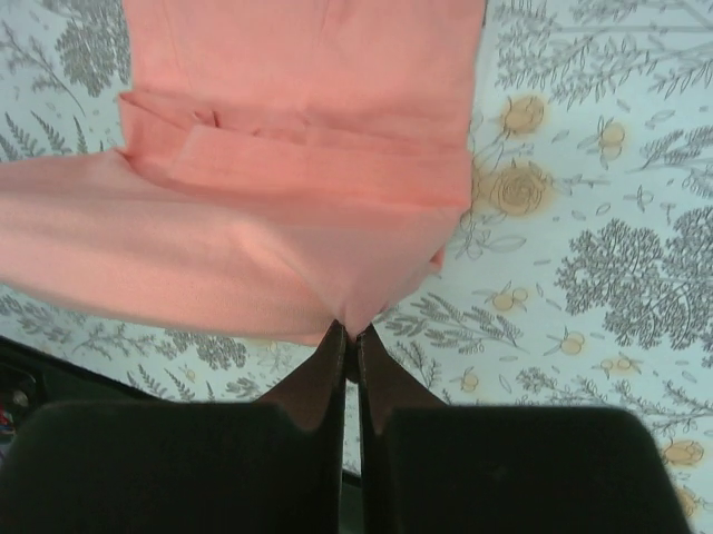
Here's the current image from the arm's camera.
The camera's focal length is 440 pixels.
How far is the spot at (181, 174) from the spot at (187, 334)? I need it in mm.
My estimate is 148 mm.
How far is the spot at (223, 246) from the spot at (682, 18)? I need it in mm.
My estimate is 224 mm.
How far is the spot at (28, 245) from the spot at (197, 473)? I need it in mm.
My estimate is 200 mm.
